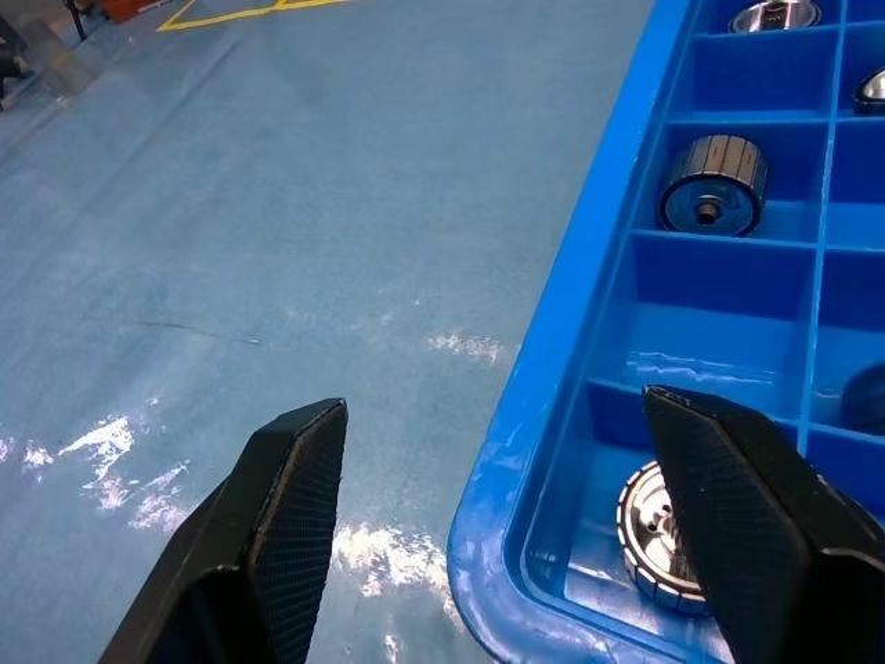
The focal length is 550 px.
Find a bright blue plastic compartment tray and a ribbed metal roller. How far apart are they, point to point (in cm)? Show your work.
Bright blue plastic compartment tray: at (766, 318), depth ≈ 17.6 cm
Ribbed metal roller: at (714, 187), depth ≈ 18.1 cm
Difference in the image plane ≈ 4.7 cm
Depth difference = 18.1 - 17.6 = 0.5 cm
Distance = sqrt(difference in the image plane^2 + depth difference^2) = sqrt(4.7^2 + 0.5^2) = 4.7 cm
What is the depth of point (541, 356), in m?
0.135
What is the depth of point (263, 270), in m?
0.278
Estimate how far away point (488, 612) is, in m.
0.106
